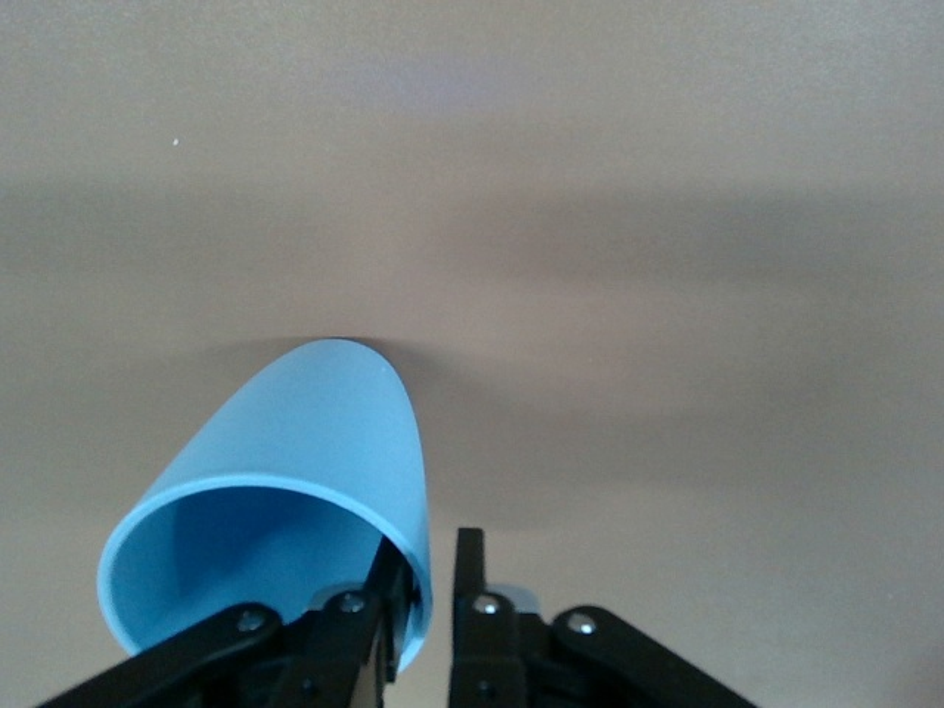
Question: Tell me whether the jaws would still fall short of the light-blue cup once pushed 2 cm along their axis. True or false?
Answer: true

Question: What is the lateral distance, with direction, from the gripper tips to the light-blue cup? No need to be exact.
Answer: 6 cm left

